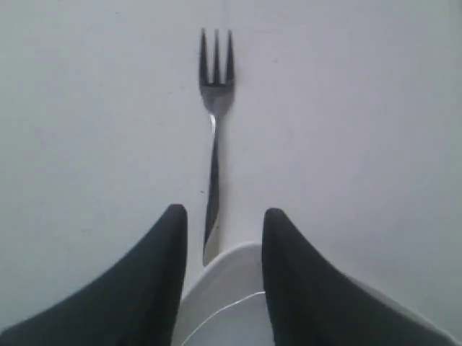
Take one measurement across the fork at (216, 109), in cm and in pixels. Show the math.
Physical size ≈ 14.3 cm
Endpoints: (216, 29), (216, 240)
Size in pixels = 240 - 29 = 211 px
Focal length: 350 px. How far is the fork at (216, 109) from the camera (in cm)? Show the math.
Distance from the camera = focal length × physical size / size in pixels = 350 × 14.3 / 211 = 23.7 cm
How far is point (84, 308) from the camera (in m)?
0.069
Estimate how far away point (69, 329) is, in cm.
6.1
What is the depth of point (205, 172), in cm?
24.4
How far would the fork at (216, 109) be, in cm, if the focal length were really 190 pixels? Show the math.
Distance from the camera = focal length × physical size / size in pixels = 190 × 14.3 / 211 = 12.9 cm
